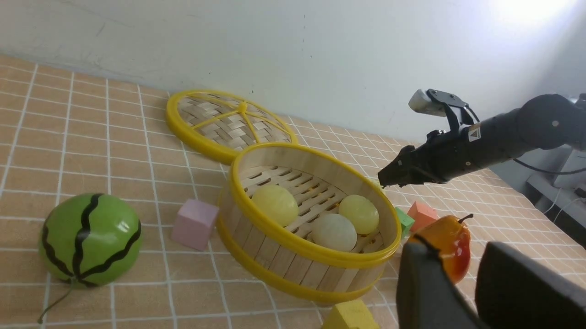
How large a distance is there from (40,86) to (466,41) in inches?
32.59

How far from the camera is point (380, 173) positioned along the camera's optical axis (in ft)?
1.996

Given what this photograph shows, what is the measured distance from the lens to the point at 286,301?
1.372 ft

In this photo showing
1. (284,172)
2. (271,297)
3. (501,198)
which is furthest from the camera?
(501,198)

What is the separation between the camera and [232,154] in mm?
596

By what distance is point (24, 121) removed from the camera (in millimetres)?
502

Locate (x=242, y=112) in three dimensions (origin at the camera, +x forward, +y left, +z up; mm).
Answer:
(683, 88, 95)

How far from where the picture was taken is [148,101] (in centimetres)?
67.2

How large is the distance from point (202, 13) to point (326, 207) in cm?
39.0

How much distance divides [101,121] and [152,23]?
0.199 meters

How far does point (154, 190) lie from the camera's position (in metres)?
0.489

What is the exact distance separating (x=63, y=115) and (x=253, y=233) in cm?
32.2

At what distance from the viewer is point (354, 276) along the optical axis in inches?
17.01

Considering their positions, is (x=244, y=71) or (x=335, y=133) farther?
(x=335, y=133)

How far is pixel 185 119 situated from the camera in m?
0.626

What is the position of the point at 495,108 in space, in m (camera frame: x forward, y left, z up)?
(1.086, -0.523, 0.160)

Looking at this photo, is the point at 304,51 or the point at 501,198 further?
the point at 501,198

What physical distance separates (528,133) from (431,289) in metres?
0.422

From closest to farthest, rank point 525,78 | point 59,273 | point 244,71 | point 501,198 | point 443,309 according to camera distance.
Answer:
point 443,309 → point 59,273 → point 244,71 → point 501,198 → point 525,78

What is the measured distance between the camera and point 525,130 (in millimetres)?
447

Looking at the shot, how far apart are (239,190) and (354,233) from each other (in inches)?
5.59

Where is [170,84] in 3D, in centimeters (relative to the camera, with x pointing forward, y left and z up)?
(73.6, 22.3, 15.1)

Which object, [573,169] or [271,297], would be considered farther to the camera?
[573,169]
